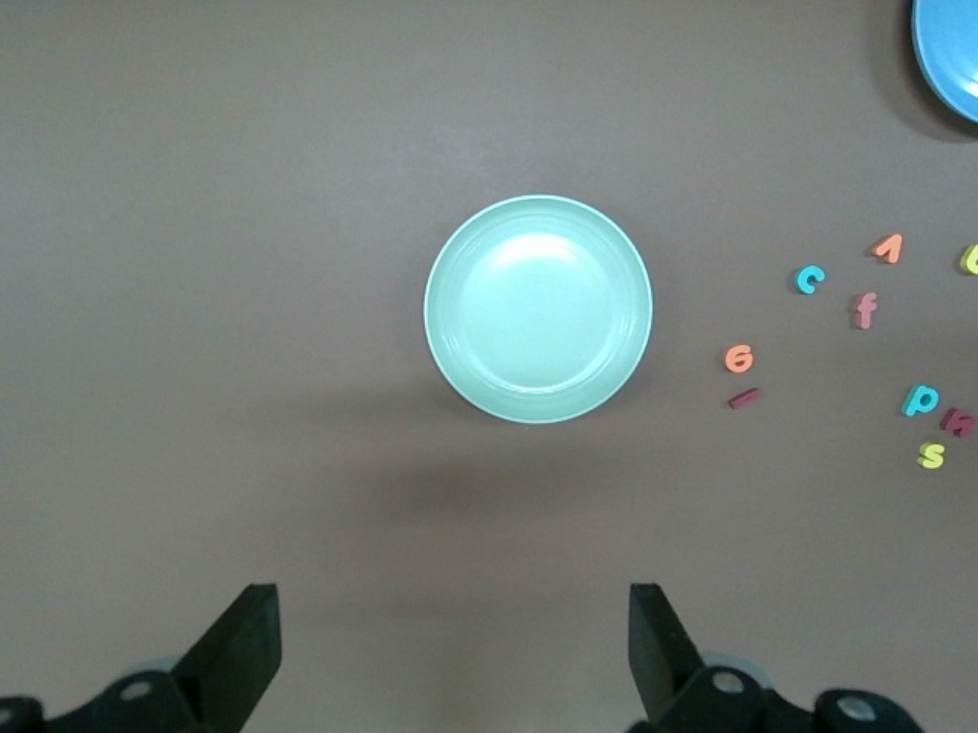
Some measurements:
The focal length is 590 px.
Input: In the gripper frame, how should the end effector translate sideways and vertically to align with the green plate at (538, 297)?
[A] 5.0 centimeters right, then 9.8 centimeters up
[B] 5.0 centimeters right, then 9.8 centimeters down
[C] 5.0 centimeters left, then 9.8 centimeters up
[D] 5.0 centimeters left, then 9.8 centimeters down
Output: [A] 5.0 centimeters right, then 9.8 centimeters up
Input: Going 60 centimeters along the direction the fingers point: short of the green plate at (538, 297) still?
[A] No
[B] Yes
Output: [A] No
